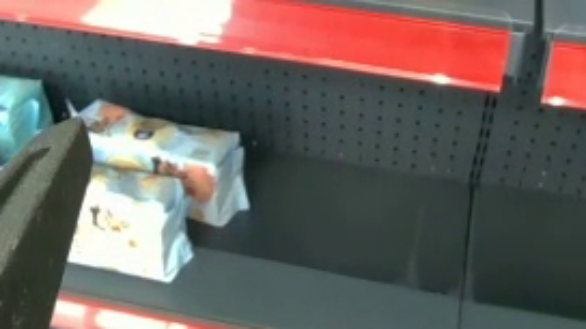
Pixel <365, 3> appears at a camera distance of 17.3 inches.
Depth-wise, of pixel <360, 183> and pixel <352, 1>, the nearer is pixel <352, 1>.
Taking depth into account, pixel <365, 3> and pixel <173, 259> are 16.1 inches apart.
